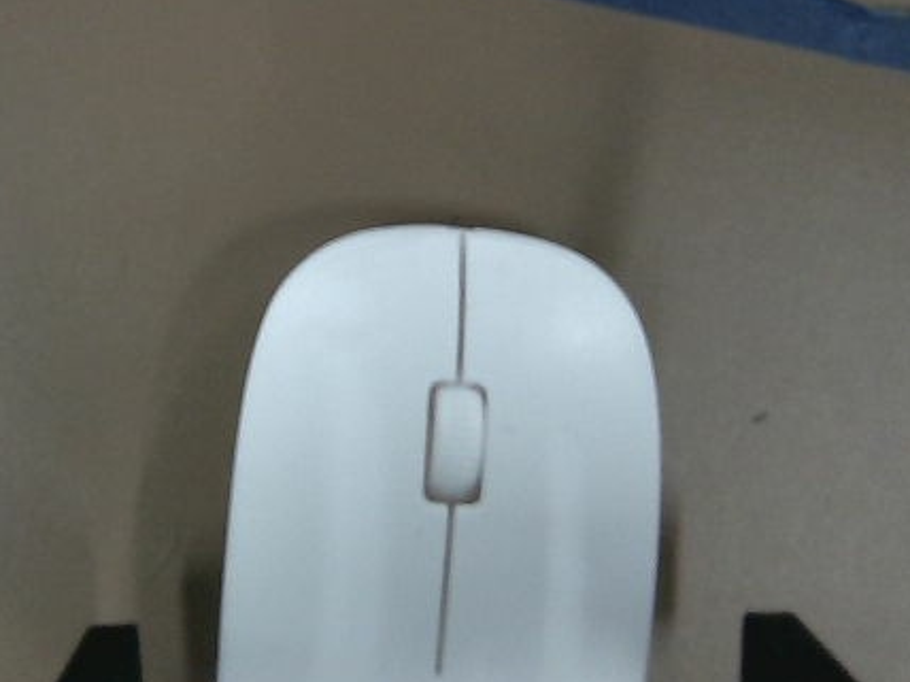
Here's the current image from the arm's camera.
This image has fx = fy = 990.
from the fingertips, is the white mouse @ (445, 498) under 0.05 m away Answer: yes
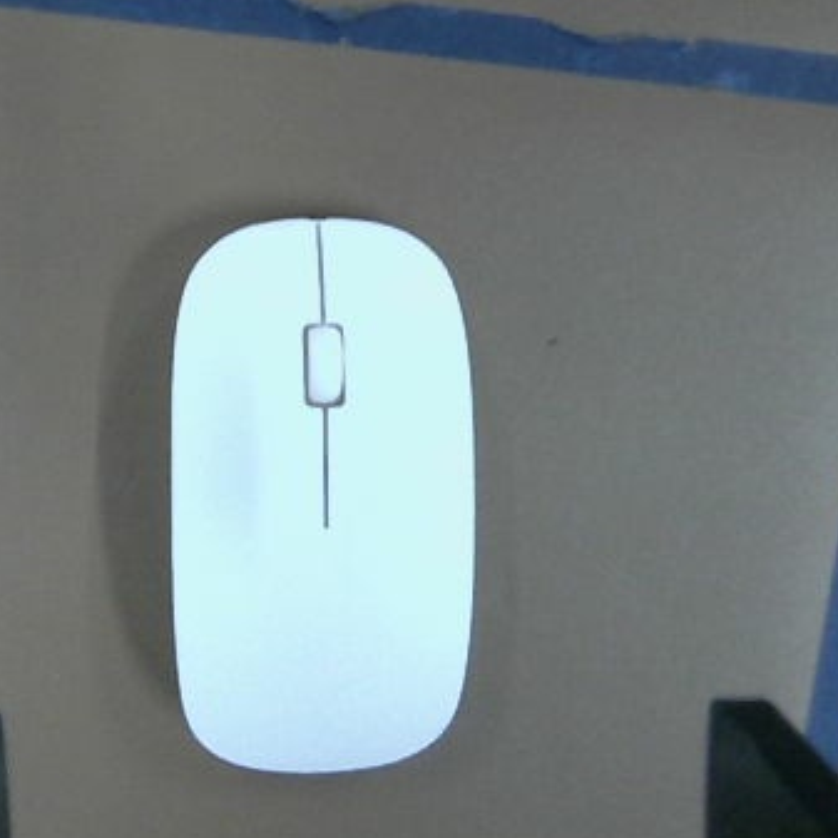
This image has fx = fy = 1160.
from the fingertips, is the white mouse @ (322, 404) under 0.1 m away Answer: yes
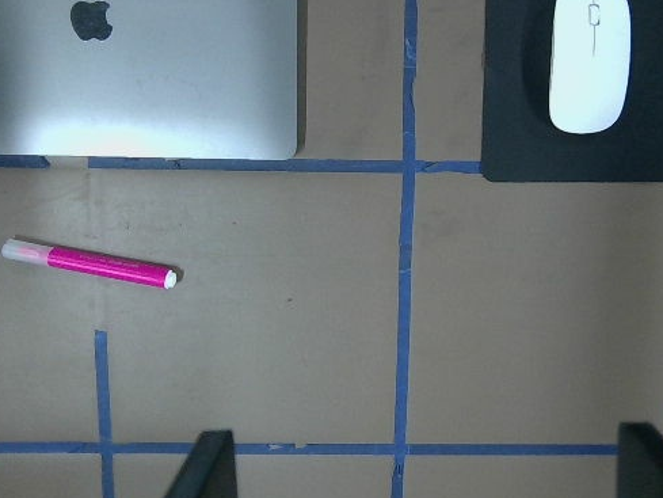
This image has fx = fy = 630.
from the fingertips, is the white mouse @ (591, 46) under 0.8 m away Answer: yes
